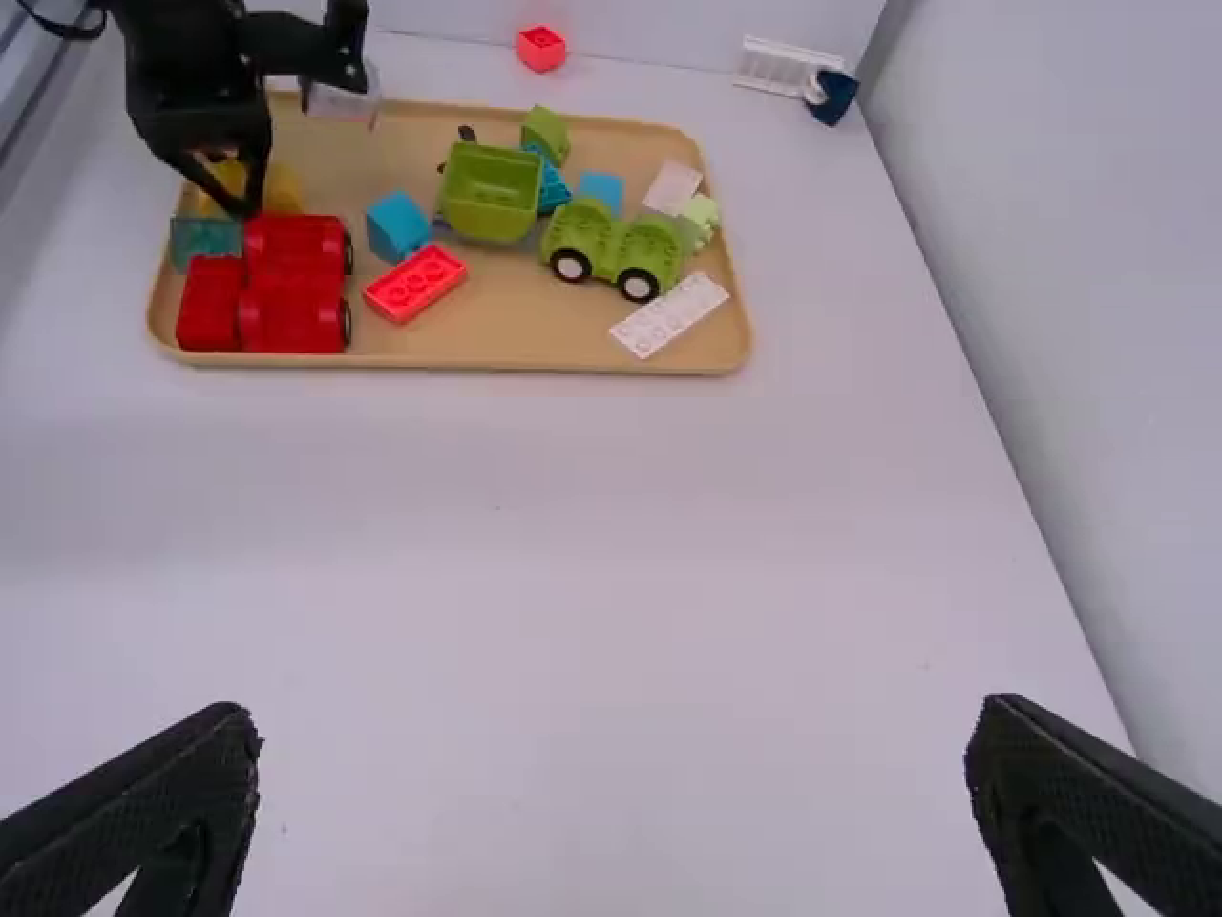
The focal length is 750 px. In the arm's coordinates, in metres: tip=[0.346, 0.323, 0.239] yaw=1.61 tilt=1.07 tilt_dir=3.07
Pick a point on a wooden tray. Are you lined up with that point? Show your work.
Wooden tray: at (510, 319)
Where the gripper would land if lowered straight down: (499, 912)
Gap right in the picture ~ -0.020 m
Gap up in the picture ~ 0.337 m
Picture right, in the arm's axes = (cos(yaw), sin(yaw)) = (cos(1.61), sin(1.61)) = (-0.039, 0.999)
Picture up, in the arm's axes = (-sin(yaw), cos(yaw)) = (-0.999, -0.039)
Move = gap right * picture right + gap up * picture up = -0.020 * (-0.039, 0.999) + 0.337 * (-0.999, -0.039) = (-0.336, -0.033) m
Target = tip + move = (0.346, 0.323) + (-0.336, -0.033) = (0.010, 0.290) m
Length of the move = sqrt((-0.336)**2 + (-0.033)**2) = 0.338 m
Lined up (within 0.02 m)? 0.338 >= 0.02, so no
